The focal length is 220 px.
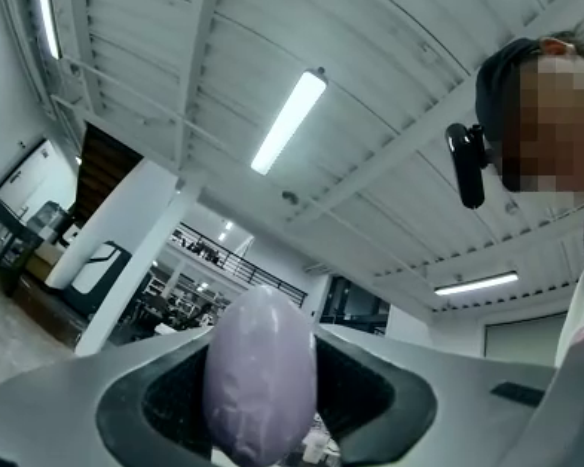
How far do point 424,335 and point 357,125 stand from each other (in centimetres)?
453.4

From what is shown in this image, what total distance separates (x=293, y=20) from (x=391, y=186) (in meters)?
1.690

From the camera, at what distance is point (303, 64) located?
1423mm

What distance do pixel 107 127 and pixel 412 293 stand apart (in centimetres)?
576.6

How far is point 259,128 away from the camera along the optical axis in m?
2.081

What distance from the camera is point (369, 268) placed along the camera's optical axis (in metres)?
3.703

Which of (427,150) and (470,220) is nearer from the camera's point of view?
(427,150)

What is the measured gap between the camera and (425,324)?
4360mm

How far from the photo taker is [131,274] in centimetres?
208.3

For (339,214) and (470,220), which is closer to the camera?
(470,220)

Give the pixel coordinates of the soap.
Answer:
(260,374)

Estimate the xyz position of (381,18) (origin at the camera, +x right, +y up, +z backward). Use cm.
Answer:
(59.6, 129.9, -100.6)

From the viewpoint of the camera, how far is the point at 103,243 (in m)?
2.386

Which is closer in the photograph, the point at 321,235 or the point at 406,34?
the point at 406,34

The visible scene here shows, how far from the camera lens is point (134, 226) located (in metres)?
2.769

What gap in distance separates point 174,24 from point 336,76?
4.816 ft

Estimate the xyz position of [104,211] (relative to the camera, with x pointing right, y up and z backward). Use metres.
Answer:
(-2.379, 0.240, -2.288)

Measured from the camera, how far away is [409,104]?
4.681ft
